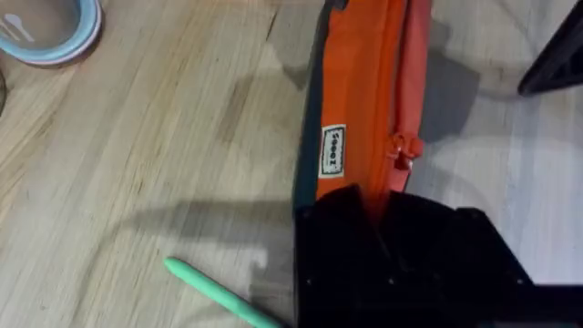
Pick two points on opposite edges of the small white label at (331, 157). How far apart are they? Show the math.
Actual span ≈ 3.3 cm
Edge pixels: (331, 178), (332, 125)
Apparent span = √((332 - 331)² + (178 - 125)²) = 53 px
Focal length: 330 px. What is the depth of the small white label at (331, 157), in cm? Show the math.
Depth = focal length × actual span / apparent span = 330 × 3.3 / 53 = 20.5 cm
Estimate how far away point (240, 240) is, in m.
0.249
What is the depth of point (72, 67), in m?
0.267
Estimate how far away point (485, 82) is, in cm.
29.7
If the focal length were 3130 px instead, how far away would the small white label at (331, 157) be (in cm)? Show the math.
Depth = focal length × actual span / apparent span = 3130 × 3.3 / 53 = 194.9 cm
